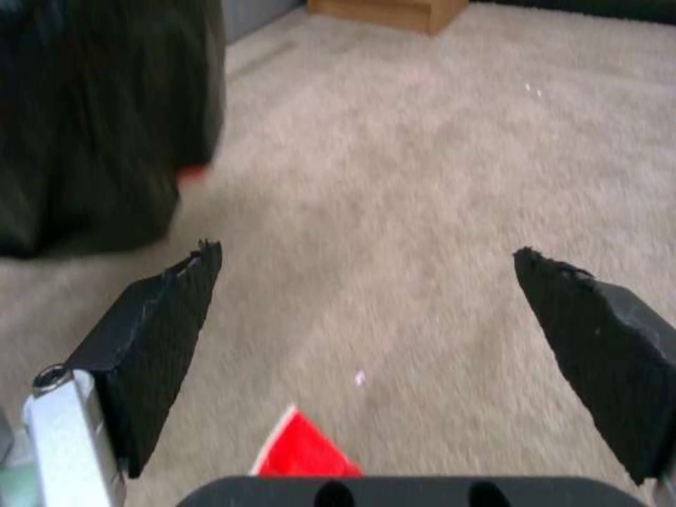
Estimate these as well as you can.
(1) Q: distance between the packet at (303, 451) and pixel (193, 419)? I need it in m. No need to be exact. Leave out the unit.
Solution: 0.11
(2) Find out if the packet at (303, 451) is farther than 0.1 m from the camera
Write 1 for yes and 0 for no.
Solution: 1
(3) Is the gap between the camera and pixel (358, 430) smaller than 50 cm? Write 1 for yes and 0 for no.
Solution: 1
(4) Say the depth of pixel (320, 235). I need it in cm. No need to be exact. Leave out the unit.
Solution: 42
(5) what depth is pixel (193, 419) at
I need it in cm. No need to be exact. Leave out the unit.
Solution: 28
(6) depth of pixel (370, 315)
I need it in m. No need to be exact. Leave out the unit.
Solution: 0.34
